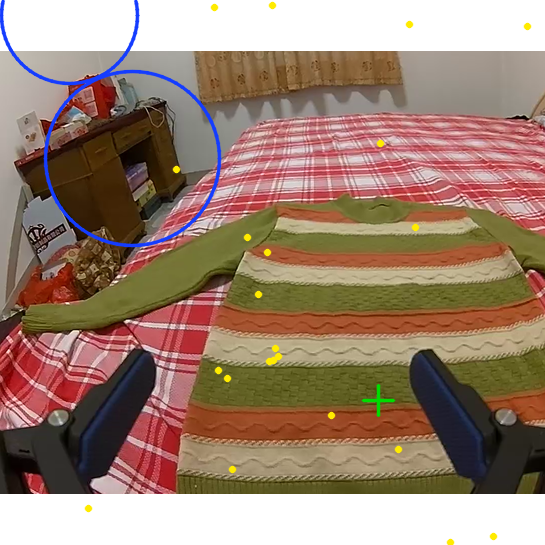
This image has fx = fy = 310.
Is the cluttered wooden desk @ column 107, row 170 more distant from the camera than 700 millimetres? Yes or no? yes
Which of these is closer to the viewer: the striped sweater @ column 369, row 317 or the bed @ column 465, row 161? the striped sweater
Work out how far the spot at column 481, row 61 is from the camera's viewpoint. 1523 millimetres
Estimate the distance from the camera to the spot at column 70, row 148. 1238 millimetres
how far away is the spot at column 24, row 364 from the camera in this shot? 315 millimetres
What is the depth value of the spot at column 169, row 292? 396 millimetres
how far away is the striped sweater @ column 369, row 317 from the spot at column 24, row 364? 459 millimetres
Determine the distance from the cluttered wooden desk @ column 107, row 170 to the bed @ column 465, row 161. 1661 millimetres
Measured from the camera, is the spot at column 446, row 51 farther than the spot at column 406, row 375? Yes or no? yes
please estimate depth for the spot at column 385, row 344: 291 millimetres
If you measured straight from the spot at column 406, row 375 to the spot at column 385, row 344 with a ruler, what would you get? 41 millimetres
